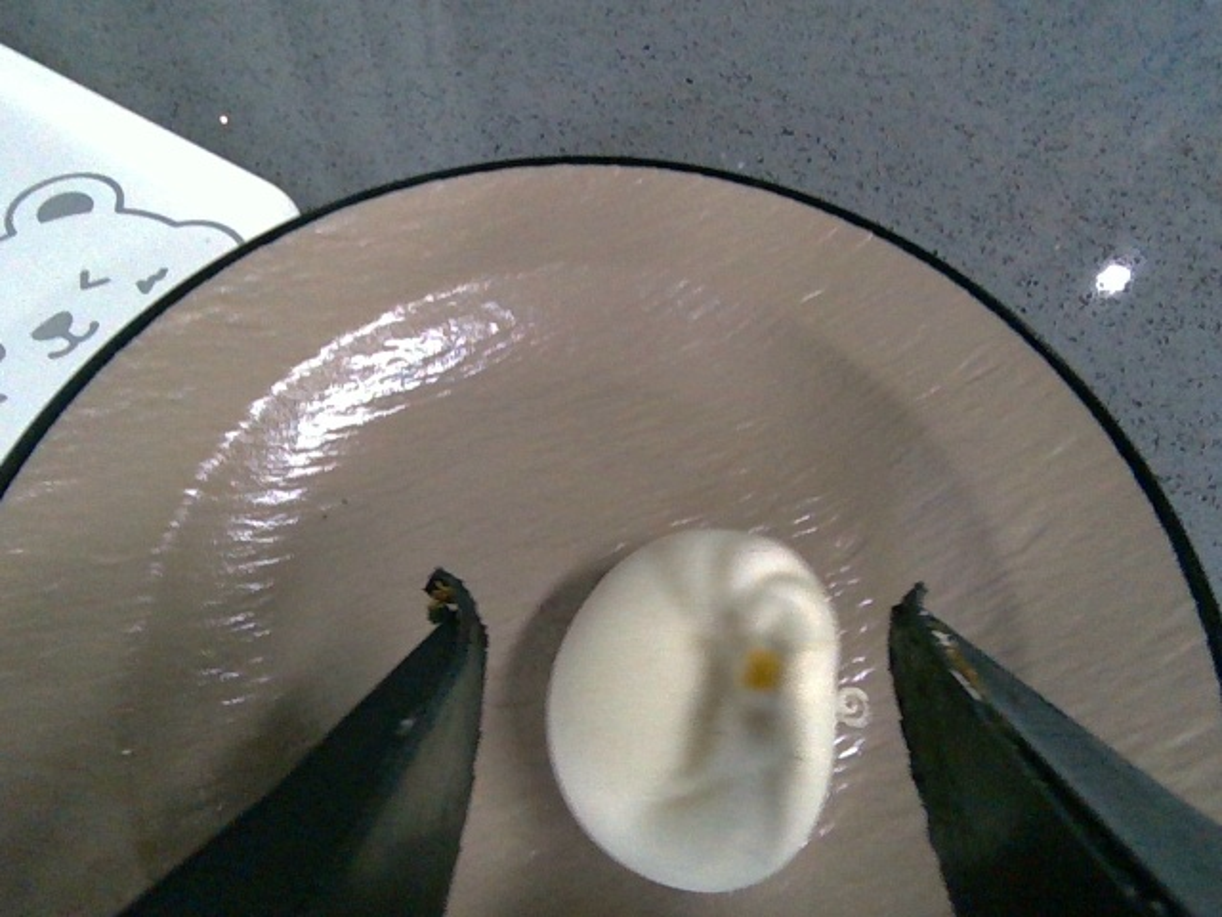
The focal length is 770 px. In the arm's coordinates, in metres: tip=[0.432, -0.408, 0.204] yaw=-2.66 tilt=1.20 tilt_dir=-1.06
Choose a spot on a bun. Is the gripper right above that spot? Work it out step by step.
Bun: pixel (690, 705)
Where the gripper would land: (671, 685)
Error right in the image ~ 0.002 m
Error up in the image ~ -0.002 m
Image right, in the arm's axes = (cos(yaw), sin(yaw)) = (cos(-2.66), sin(-2.66)) = (-0.886, -0.463)
Image up, in the arm's axes = (-sin(yaw), cos(yaw)) = (0.463, -0.886)
Move = error right * image right + error up * image up = 0.002 * (-0.886, -0.463) + (-0.002) * (0.463, -0.886) = (-0.003, 0.001) m
New position = tip + move = (0.432, -0.408) + (-0.003, 0.001) = (0.429, -0.407) m
Length of the move = sqrt((-0.003)**2 + 0.001**2) = 0.003 m
Lined up (within 0.02 m)? 0.003 < 0.02, so yes
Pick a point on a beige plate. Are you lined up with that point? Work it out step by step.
Beige plate: pixel (571, 344)
Where the gripper would land: (671, 685)
Error right in the image ~ -0.020 m
Error up in the image ~ 0.092 m
Image right, in the arm's axes = (cos(yaw), sin(yaw)) = (cos(-2.66), sin(-2.66)) = (-0.886, -0.463)
Image up, in the arm's axes = (-sin(yaw), cos(yaw)) = (0.463, -0.886)
Move = error right * image right + error up * image up = -0.020 * (-0.886, -0.463) + 0.092 * (0.463, -0.886) = (0.060, -0.072) m
New position = tip + move = (0.432, -0.408) + (0.060, -0.072) = (0.492, -0.480) m
Length of the move = sqrt(0.060**2 + (-0.072)**2) = 0.094 m
Lined up (within 0.02 m)? 0.094 >= 0.02, so no
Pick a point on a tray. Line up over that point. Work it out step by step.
Tray: pixel (88, 249)
Where the gripper would land: (671, 685)
Error right in the image ~ -0.182 m
Error up in the image ~ 0.159 m
Image right, in the arm's axes = (cos(yaw), sin(yaw)) = (cos(-2.66), sin(-2.66)) = (-0.886, -0.463)
Image up, in the arm's axes = (-sin(yaw), cos(yaw)) = (0.463, -0.886)
Move = error right * image right + error up * image up = -0.182 * (-0.886, -0.463) + 0.159 * (0.463, -0.886) = (0.235, -0.057) m
New position = tip + move = (0.432, -0.408) + (0.235, -0.057) = (0.667, -0.465) m
Length of the move = sqrt(0.235**2 + (-0.057)**2) = 0.242 m
Lined up before the move (within 0.02 m)? 0.242 >= 0.02, so no
